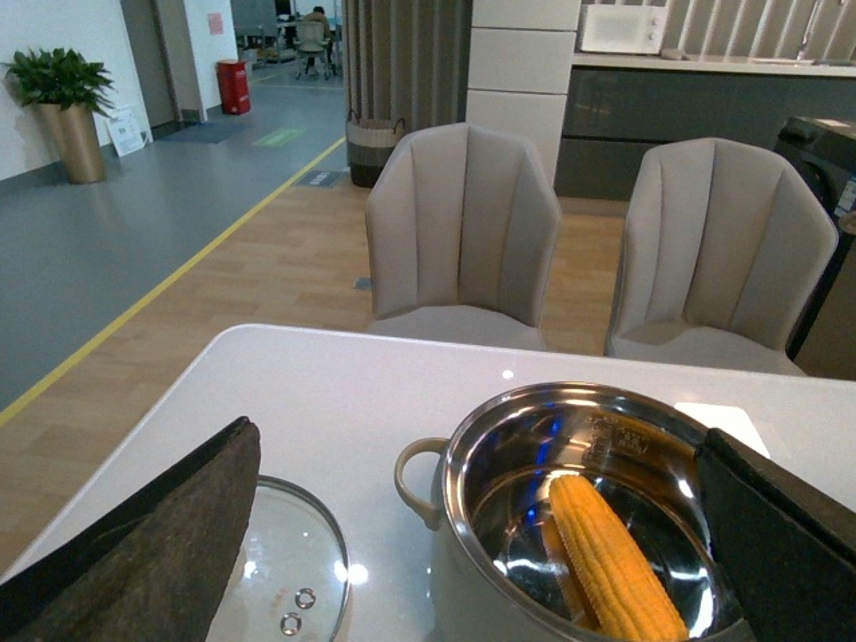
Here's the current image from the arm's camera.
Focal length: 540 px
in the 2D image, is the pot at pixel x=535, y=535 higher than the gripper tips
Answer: No.
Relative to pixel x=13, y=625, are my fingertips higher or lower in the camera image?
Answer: The fingertips are higher in the camera image.
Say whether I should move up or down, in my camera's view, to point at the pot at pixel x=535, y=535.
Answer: Head down to aim at the pot at pixel x=535, y=535.
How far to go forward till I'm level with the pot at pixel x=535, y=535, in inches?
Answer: Close to 9.0 inches.
